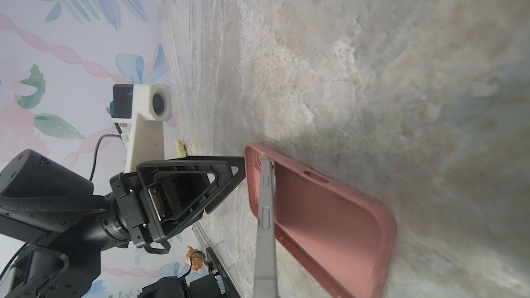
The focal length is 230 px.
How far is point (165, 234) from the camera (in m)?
0.201
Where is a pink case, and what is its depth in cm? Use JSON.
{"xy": [335, 225], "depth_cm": 15.0}
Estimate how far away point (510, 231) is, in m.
0.078
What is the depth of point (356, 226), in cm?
13.3
